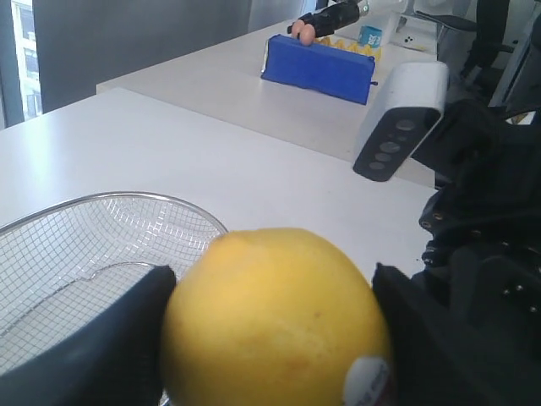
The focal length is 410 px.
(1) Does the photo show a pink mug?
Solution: No
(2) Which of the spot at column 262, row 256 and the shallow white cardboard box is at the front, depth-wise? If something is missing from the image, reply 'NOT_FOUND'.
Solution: NOT_FOUND
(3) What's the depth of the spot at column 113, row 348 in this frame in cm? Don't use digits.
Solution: Eight centimetres
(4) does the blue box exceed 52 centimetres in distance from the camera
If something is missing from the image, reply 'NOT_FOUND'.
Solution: Yes
